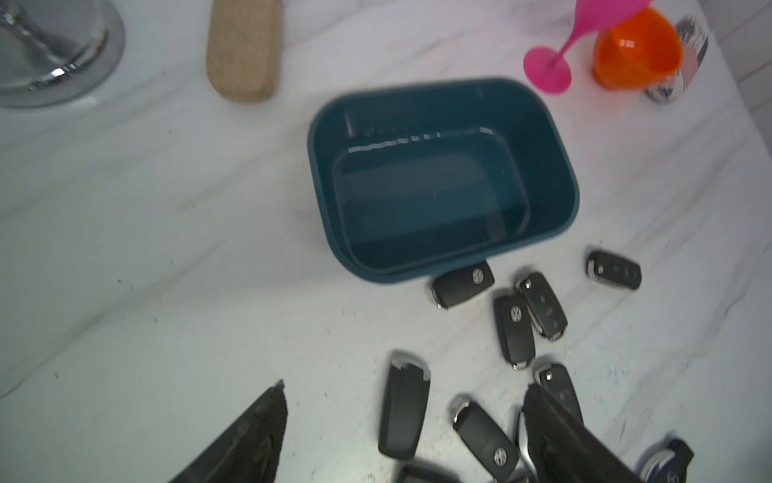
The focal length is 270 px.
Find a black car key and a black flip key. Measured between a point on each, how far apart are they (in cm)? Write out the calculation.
Black car key: pixel (456, 285), depth ≈ 27.0 cm
Black flip key: pixel (510, 306), depth ≈ 27.5 cm
Difference in the image plane ≈ 5.9 cm
Depth difference = 27.5 − 27.0 = 0.5 cm
Total distance = √(difference in the image plane² + depth difference²) = √(5.9² + 0.5²) = 5.9 cm
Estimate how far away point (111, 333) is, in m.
0.22
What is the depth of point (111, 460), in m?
0.20
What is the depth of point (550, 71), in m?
0.37
